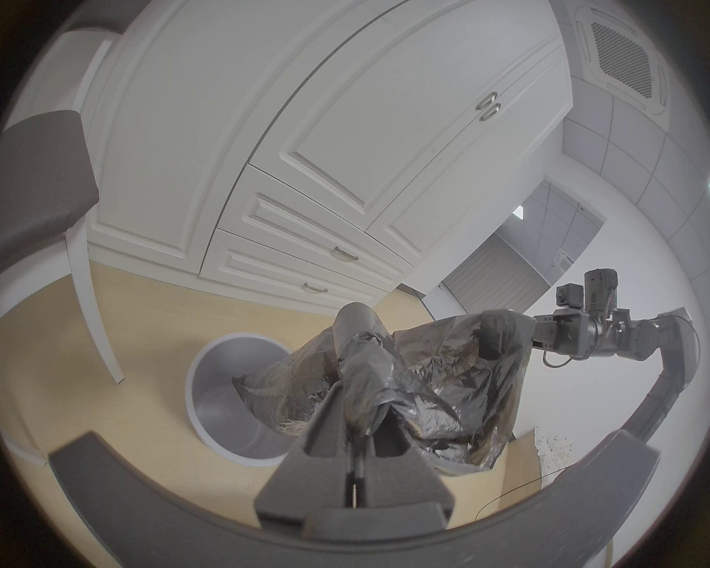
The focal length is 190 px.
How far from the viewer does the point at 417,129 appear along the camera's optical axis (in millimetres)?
412

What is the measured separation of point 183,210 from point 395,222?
63.0cm

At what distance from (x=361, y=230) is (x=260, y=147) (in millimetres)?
381

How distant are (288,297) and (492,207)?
2.132 m

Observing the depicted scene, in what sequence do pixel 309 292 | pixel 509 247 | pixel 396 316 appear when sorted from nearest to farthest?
1. pixel 309 292
2. pixel 396 316
3. pixel 509 247

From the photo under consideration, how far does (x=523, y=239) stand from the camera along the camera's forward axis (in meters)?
4.010

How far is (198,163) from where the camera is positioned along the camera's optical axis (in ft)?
0.955

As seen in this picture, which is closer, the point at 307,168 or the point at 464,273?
the point at 307,168

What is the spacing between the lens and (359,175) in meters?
0.467

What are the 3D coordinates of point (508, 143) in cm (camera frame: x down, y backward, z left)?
(-55.3, -51.0, -60.6)

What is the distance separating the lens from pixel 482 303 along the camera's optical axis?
5187 millimetres

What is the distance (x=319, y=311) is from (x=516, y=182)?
2.313m

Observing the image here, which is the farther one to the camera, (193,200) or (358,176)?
(358,176)

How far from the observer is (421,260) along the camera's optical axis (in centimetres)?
87.6

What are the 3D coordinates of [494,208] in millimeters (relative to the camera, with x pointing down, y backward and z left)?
(-825, -1692, -1518)

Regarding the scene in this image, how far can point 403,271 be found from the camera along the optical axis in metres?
0.884

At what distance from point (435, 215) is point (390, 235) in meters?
0.206

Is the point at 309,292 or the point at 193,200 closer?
the point at 193,200

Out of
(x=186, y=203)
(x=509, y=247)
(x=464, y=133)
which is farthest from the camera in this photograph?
(x=509, y=247)

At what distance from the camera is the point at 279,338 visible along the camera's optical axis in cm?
65.4

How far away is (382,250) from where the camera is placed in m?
0.722

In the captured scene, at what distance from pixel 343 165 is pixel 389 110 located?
7.12 inches

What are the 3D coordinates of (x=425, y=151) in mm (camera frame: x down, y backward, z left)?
(-388, -469, -208)
